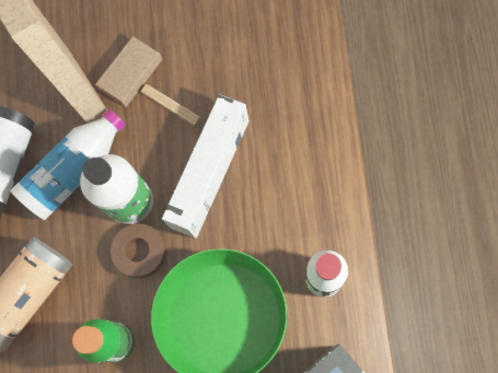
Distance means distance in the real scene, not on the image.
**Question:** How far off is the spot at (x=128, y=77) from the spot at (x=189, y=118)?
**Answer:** 4.1 in

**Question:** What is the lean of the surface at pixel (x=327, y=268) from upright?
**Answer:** 90°

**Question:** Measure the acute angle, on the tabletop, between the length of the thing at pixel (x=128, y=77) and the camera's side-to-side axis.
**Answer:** 55°

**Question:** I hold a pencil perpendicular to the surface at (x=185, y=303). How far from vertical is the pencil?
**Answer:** 0°

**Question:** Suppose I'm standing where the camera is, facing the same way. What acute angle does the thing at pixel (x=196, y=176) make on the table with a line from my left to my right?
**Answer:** 67°

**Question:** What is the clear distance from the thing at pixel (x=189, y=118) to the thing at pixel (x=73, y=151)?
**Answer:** 2.0 in

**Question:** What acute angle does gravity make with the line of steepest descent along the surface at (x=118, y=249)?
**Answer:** 90°

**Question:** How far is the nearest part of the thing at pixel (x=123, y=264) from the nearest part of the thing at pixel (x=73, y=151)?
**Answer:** 3.3 in

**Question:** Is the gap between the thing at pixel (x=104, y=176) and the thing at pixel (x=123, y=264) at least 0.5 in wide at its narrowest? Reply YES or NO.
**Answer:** NO

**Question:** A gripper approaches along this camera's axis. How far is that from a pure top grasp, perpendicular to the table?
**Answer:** 17°

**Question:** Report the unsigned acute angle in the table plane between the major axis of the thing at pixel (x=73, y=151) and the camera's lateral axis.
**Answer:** 47°

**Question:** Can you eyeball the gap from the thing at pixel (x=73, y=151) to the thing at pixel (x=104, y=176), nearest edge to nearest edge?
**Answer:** 0.9 in

